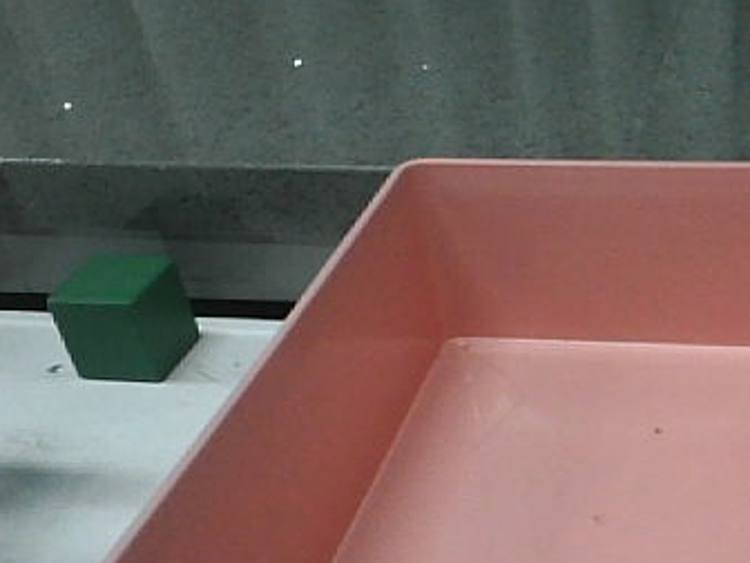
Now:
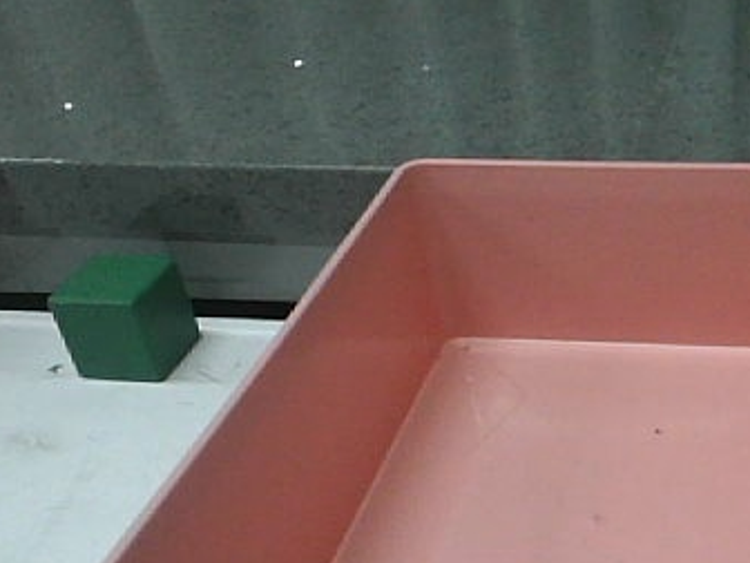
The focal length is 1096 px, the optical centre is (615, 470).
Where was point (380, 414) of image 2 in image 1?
[380, 414]
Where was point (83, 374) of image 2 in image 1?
[83, 374]
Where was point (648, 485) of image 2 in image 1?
[648, 485]
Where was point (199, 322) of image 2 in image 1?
[199, 322]
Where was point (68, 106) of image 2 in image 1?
[67, 105]
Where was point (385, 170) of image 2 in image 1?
[384, 170]
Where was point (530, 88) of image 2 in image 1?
[529, 87]
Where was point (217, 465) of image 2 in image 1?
[216, 466]
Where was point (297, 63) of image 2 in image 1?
[296, 62]
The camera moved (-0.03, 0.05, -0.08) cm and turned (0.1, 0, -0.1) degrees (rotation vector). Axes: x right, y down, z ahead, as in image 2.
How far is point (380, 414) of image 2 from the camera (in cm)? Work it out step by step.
Same point in image 1: (380, 414)
Lens distortion: small
Without the rotation = (380, 414) rotated by (-0.1, 0, 0.1) degrees = (380, 416)
Parallax in y = 416 - 414 = 2 px, too small to triangulate
Depth ≈ 51.8 cm
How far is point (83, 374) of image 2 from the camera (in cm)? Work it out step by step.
Same point in image 1: (83, 374)
Lens distortion: small
Without the rotation = (83, 374) rotated by (-0.1, 0, 0.1) degrees = (83, 375)
Parallax in y = 375 - 374 = 1 px, too small to triangulate
Depth ≈ 59.9 cm
